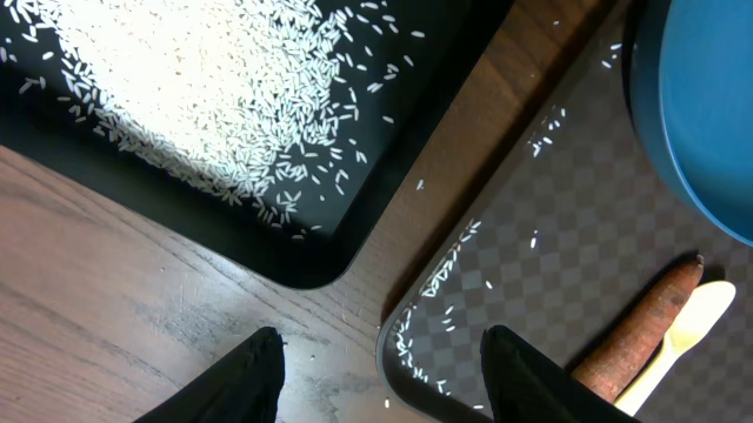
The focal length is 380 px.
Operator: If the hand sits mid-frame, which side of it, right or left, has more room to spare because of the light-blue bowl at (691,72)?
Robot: left
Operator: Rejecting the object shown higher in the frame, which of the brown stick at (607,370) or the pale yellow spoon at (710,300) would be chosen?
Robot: the brown stick
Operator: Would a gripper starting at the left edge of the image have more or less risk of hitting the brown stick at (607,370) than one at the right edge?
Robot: less
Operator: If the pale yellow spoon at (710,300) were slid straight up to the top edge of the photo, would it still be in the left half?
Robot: no
